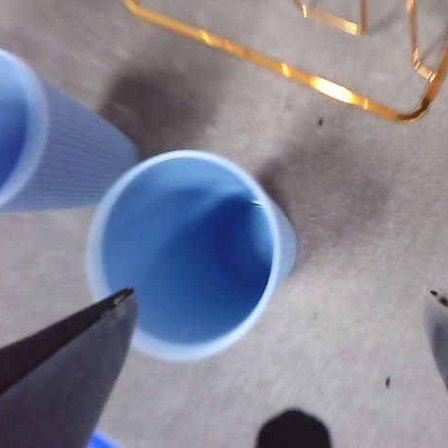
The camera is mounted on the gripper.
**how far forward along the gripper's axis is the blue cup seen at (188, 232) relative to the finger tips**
Around 11.4 centimeters to go.

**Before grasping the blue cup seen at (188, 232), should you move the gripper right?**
no

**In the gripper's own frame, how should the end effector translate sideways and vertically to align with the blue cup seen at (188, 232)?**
It's 5.7 centimeters left and 2.6 centimeters down in the gripper's frame.

